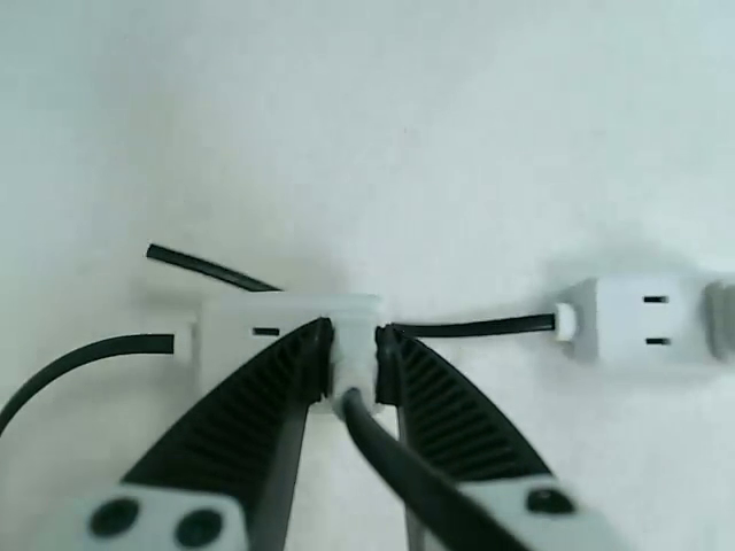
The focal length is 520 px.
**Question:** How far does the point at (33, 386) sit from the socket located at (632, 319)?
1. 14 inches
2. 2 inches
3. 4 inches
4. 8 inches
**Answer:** 4.

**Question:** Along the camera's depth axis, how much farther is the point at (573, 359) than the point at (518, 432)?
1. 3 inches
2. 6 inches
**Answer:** 1.

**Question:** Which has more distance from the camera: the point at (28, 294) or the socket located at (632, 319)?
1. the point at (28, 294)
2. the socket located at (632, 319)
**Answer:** 1.

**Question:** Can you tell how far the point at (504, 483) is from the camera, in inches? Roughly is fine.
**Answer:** 3 inches

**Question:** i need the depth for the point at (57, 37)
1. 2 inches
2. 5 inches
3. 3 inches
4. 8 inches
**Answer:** 4.

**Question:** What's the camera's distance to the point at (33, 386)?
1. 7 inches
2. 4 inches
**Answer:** 1.

